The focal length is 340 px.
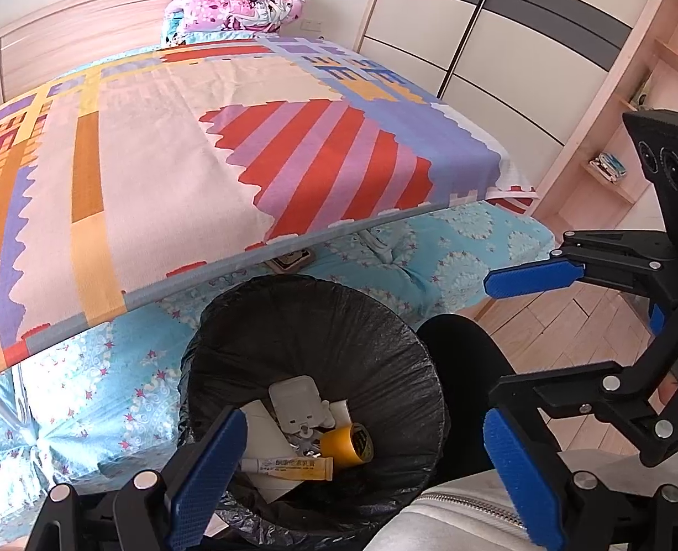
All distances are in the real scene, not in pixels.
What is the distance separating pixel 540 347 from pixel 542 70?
53.54 inches

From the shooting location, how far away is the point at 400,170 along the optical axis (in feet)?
0.947

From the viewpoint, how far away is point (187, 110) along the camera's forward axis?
0.287 meters

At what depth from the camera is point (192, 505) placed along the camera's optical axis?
2.50 inches

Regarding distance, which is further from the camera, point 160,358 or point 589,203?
point 589,203

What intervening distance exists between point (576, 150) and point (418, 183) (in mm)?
1499

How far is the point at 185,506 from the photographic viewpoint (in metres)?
0.061

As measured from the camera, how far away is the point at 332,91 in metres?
0.386

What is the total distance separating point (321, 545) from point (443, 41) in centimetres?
224.7

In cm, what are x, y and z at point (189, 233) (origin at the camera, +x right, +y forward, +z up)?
(-9.1, 19.2, 2.8)

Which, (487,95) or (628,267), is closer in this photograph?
(628,267)

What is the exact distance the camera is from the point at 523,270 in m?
0.171

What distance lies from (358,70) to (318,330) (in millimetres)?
421

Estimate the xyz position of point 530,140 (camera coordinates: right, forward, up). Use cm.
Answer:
(95.9, 145.8, 73.5)

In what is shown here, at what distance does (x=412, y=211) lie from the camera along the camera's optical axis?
0.307m

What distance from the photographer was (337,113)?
34.0 centimetres

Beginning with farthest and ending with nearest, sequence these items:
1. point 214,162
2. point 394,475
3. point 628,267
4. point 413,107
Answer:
point 413,107 > point 394,475 > point 214,162 > point 628,267

